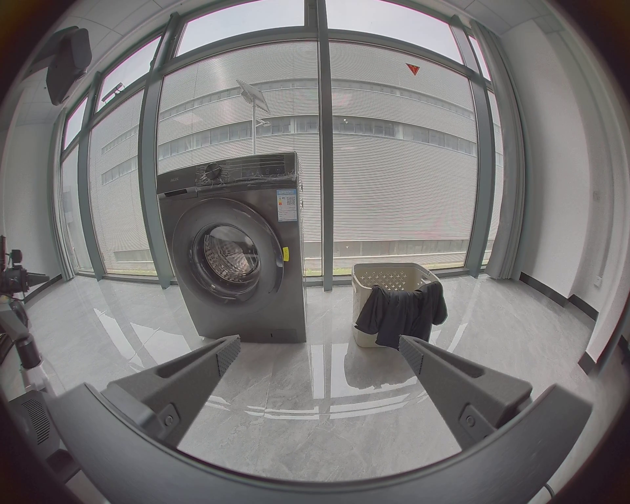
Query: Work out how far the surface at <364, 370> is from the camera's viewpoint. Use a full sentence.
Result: Relative to the camera, the surface at <364, 370> sits at a depth of 62.2cm.
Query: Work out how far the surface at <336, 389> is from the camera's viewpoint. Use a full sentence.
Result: Relative to the camera, the surface at <336, 389> sits at a depth of 54.6cm.
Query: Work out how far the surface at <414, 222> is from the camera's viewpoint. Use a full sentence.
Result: Relative to the camera, the surface at <414, 222> sits at a depth of 126.2cm.
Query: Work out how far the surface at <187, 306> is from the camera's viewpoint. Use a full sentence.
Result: Relative to the camera, the surface at <187, 306> sits at a depth of 68.9cm.
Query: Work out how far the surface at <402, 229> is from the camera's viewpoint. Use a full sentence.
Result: Relative to the camera, the surface at <402, 229> sits at a depth of 127.9cm.
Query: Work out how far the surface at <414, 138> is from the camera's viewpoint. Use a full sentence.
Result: Relative to the camera, the surface at <414, 138> sits at a depth of 104.3cm.
